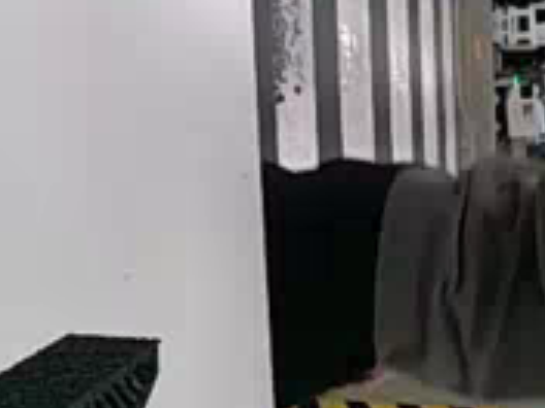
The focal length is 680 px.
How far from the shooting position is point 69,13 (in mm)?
434

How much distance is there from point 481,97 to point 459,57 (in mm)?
758

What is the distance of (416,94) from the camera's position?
4.599 m

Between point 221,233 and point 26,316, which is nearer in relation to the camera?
point 26,316

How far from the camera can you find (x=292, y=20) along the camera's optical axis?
2653 millimetres

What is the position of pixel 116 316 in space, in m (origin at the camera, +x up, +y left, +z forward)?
(-0.074, 0.100, 0.479)

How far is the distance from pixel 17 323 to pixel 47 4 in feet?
0.598

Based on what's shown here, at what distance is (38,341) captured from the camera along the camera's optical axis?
1.375 feet

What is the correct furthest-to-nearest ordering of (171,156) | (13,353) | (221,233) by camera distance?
(221,233)
(171,156)
(13,353)

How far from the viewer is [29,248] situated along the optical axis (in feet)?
1.349

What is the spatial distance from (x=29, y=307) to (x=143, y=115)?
157mm

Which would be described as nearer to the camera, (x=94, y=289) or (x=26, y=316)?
(x=26, y=316)

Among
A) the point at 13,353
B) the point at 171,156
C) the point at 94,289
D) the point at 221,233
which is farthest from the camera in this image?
the point at 221,233

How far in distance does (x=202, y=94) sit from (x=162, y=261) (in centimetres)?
14.3

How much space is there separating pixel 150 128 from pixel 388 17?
3.698 m

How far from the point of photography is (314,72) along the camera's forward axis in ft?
9.396

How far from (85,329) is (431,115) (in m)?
4.932

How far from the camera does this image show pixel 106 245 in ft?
1.546

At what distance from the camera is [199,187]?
1.881 feet

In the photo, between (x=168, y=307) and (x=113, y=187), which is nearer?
(x=113, y=187)

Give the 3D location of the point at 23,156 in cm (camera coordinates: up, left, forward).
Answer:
(2.8, 13.5, 40.5)

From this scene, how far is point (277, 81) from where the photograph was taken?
2.515 metres

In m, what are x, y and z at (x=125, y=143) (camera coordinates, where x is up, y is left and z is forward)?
(0.042, 0.098, 0.487)
